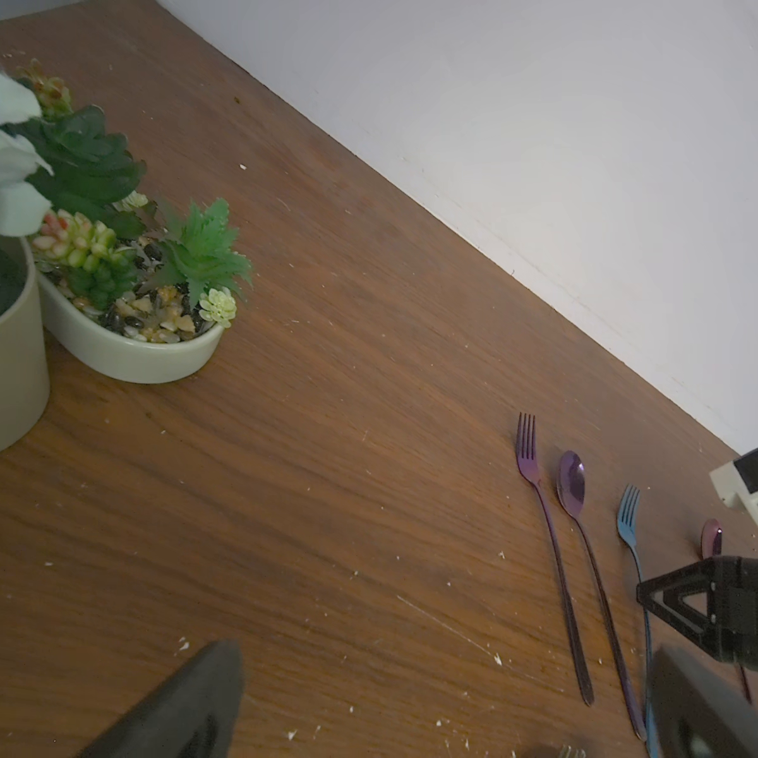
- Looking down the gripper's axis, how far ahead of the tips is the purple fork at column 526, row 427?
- 32.6 centimetres
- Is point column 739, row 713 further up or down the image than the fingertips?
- down
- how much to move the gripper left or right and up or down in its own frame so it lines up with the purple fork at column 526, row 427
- 9.1 centimetres to the right, 13.4 centimetres down
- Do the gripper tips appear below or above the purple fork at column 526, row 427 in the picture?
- below
